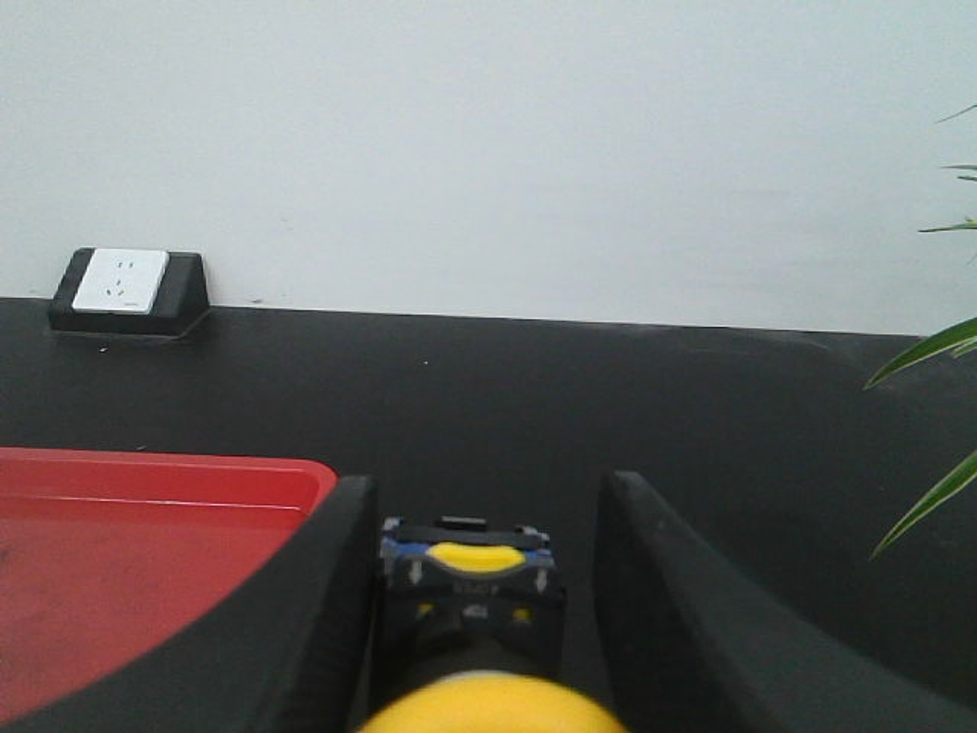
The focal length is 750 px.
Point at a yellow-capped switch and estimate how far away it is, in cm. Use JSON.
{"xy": [469, 558], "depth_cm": 10.8}
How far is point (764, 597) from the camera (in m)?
0.082
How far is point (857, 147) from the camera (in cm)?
81.7
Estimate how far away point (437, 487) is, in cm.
61.1
